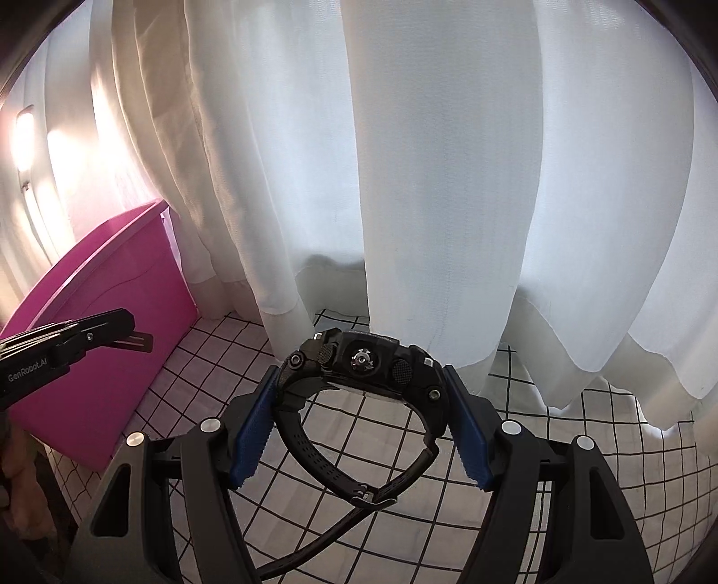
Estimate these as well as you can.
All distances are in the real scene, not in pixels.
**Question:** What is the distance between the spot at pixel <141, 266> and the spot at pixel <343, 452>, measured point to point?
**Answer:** approx. 332 millimetres

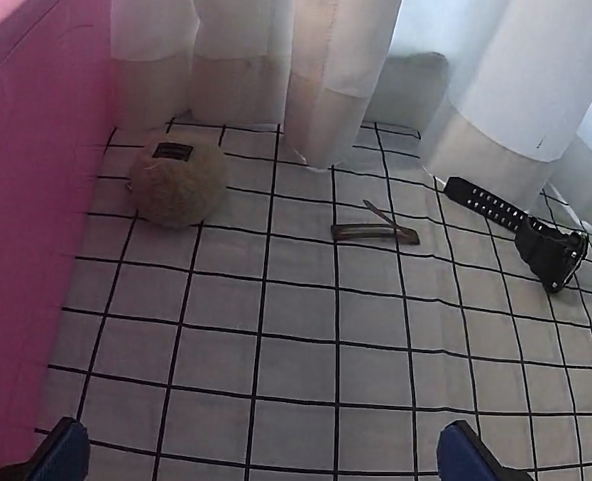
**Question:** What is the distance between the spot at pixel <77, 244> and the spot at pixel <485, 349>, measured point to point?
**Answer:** approx. 286 millimetres

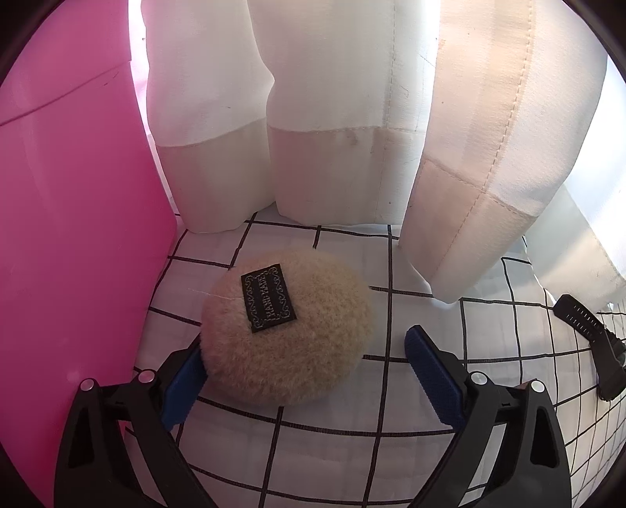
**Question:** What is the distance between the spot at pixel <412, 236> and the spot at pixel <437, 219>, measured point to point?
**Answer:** approx. 24 millimetres

